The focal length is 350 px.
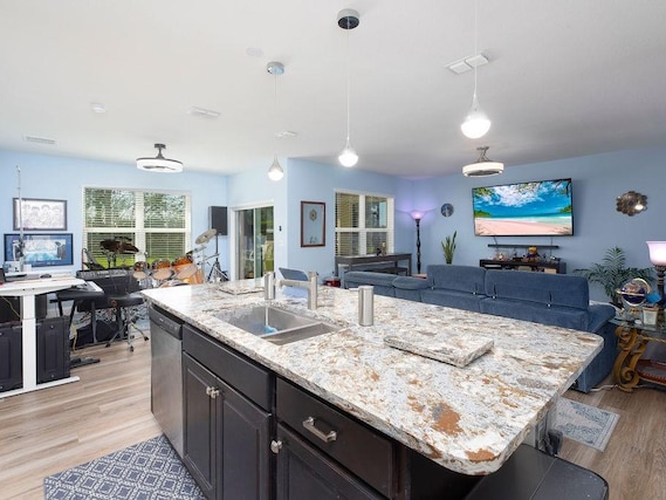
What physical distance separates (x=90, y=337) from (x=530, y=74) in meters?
5.28

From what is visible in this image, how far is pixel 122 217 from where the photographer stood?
630cm

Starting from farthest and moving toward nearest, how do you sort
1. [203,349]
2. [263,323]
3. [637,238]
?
[637,238] → [263,323] → [203,349]

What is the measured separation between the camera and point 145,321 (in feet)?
17.2

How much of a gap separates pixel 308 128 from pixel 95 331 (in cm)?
348

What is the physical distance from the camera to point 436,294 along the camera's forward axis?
3.66 metres

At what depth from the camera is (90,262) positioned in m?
5.55

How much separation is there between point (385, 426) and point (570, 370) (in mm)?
689

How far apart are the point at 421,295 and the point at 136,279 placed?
4177 mm

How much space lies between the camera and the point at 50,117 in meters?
3.69

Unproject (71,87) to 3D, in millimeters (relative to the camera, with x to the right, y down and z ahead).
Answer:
(-2156, -1345, 2933)

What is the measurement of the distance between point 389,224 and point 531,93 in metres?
4.73

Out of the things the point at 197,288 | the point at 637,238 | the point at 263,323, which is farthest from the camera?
the point at 637,238

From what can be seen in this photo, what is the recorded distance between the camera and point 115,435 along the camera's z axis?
7.70ft

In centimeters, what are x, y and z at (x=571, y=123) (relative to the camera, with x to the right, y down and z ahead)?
(268, -142, 386)

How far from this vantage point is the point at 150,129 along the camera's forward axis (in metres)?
4.08

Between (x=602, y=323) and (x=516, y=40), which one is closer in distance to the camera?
(x=516, y=40)

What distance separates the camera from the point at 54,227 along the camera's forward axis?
5.53m

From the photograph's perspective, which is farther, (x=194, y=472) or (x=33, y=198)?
(x=33, y=198)

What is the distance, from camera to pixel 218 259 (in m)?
7.11

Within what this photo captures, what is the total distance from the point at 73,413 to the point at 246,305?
1.73 metres

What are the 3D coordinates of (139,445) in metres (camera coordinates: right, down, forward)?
(-1.22, 1.24, 2.24)
